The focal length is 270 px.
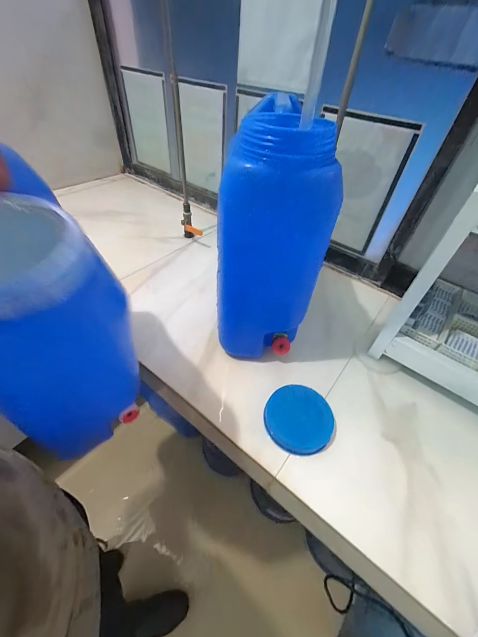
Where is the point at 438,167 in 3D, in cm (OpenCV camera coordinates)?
(42.0, -31.8, 57.7)

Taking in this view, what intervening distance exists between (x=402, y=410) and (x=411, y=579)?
10.06 inches

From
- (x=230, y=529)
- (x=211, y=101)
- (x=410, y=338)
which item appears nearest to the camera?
(x=410, y=338)

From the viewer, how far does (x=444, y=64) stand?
1.417 meters

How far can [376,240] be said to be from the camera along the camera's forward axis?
0.745m

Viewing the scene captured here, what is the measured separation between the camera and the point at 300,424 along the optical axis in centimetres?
48.6

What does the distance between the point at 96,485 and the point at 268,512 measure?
84.3cm

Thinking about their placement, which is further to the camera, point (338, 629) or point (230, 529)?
point (230, 529)

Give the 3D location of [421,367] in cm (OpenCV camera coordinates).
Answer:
(36.6, 9.9, 54.9)

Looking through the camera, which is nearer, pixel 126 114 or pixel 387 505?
pixel 387 505

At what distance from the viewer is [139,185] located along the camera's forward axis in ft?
4.001

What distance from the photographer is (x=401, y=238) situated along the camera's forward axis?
69.8cm

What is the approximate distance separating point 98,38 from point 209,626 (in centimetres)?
229.4

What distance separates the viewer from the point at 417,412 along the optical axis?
1.752 ft

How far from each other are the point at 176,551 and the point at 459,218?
153.4cm

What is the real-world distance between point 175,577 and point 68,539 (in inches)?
44.37

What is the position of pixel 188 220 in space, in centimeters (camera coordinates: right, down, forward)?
(-16.6, -32.1, 89.4)

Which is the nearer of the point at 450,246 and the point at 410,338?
the point at 450,246

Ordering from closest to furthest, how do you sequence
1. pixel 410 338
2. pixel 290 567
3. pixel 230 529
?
pixel 410 338, pixel 290 567, pixel 230 529

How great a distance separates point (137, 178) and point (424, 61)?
5.174 feet

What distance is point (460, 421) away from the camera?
53.0 centimetres

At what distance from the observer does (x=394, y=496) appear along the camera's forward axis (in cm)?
44.4

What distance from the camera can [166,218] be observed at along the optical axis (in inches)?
39.60
